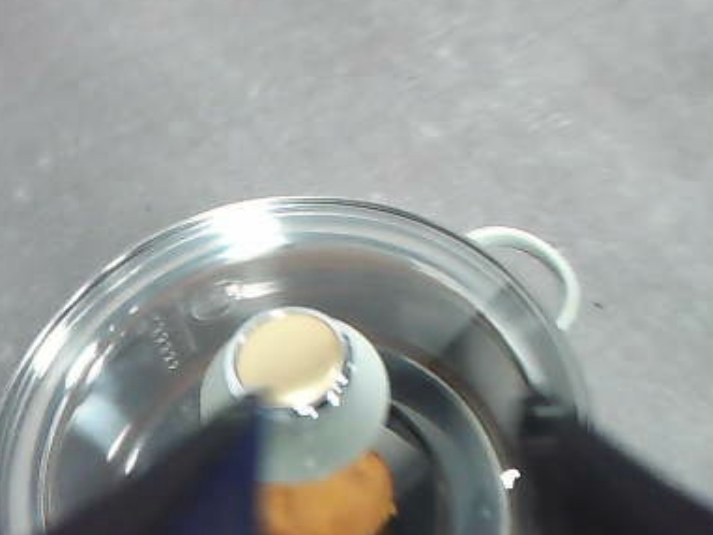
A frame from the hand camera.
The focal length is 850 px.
Query: Distance of the knob at pixel (298, 388) from camera < 10 cm? Reply YES or NO.
Result: NO.
Query: Give me the range from the camera to the surface at (685, 83). No need to be exact. Use a full sentence.
Result: In this image, the depth of the surface at (685, 83) is roughly 64 cm.
Query: how far the surface at (685, 83) from the knob at pixel (298, 388)
No need to be exact. Use a full sentence.
Result: Taking depth into account, the surface at (685, 83) and the knob at pixel (298, 388) are 48 cm apart.
Query: What distance separates the surface at (599, 406) from the camera? No need to be exact. Use a full sentence.
Result: In this image, the depth of the surface at (599, 406) is roughly 50 cm.
Query: From where this photo was taken, how far away is the surface at (425, 210)? No need to be exact. Use a full sentence.
Result: Measured from the camera, the surface at (425, 210) is 58 cm away.
Query: Camera distance of the surface at (289, 242)? No need to be exact. Use a full sentence.
Result: From the lens, the surface at (289, 242) is about 41 cm away.
